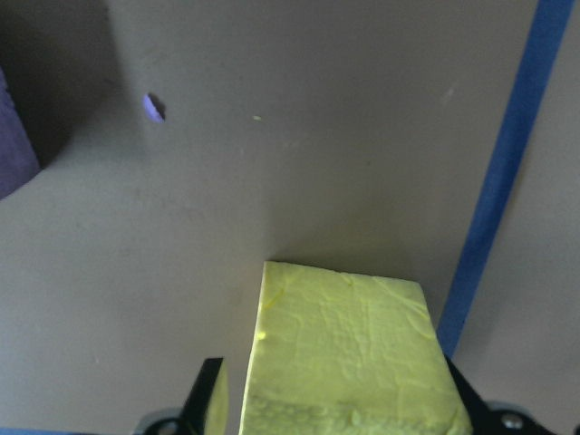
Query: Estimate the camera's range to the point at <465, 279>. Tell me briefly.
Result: The point at <465, 279> sits about 16.4 centimetres away.
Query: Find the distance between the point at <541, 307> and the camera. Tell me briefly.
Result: Roughly 17.0 centimetres.
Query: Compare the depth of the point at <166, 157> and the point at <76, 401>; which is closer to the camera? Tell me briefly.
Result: The point at <166, 157>, I think.
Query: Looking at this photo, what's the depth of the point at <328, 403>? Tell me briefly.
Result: Approximately 10.8 centimetres.
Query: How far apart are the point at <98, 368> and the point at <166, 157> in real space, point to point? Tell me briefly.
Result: About 11.0 centimetres apart.
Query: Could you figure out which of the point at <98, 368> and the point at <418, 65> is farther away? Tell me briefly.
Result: The point at <98, 368> sits farther back.
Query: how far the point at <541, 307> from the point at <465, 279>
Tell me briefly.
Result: Roughly 3.6 centimetres in a straight line.
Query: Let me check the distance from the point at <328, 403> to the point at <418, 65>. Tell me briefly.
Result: Roughly 10.0 centimetres.
